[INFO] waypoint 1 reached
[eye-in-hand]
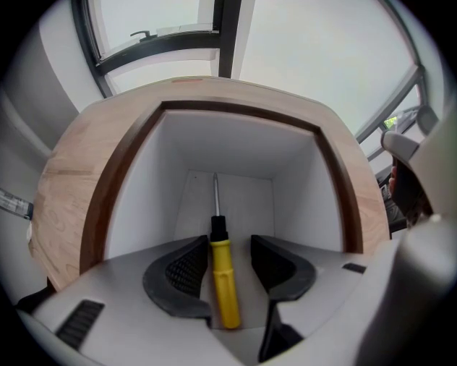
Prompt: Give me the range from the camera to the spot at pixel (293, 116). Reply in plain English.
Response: Its depth is about 63 mm.

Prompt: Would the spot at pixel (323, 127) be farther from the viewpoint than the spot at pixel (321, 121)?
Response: no

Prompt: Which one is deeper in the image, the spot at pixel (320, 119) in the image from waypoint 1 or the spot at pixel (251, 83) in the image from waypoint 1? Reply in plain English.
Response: The farther one is the spot at pixel (251, 83) in the image from waypoint 1.

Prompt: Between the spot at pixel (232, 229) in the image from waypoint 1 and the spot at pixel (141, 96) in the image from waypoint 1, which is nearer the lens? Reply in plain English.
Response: Closer: the spot at pixel (232, 229) in the image from waypoint 1

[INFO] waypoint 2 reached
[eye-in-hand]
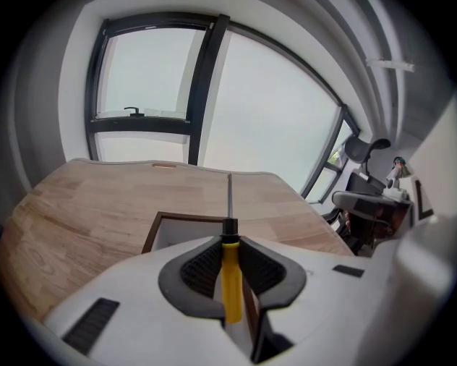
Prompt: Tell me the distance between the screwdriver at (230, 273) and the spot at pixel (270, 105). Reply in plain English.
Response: About 1107 mm.

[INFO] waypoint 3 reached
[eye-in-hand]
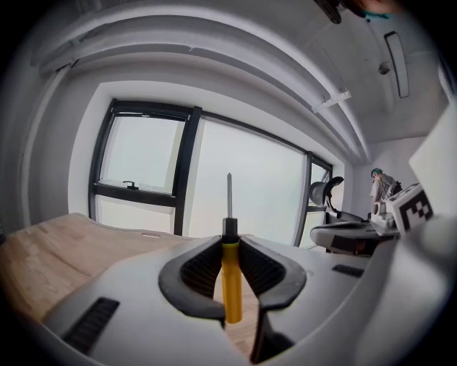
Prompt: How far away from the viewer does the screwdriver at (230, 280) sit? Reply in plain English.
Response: That's 86 mm.

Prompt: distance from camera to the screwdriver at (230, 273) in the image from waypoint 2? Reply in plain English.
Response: 93 mm or so.

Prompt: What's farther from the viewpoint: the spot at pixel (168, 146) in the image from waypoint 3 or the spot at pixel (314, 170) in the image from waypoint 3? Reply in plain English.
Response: The spot at pixel (314, 170) in the image from waypoint 3, it's more distant.

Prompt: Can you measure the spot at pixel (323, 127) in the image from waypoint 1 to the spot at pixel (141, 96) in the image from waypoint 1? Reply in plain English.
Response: roughly 470 mm

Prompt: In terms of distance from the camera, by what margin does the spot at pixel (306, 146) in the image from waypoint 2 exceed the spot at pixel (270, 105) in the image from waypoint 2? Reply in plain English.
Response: The spot at pixel (306, 146) in the image from waypoint 2 is 313 mm farther back.

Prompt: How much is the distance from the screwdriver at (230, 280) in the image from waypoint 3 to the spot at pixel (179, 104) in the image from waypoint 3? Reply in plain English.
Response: They're about 1268 mm apart.

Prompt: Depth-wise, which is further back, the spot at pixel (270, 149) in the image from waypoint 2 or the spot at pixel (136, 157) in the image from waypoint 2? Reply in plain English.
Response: My answer is the spot at pixel (270, 149) in the image from waypoint 2.

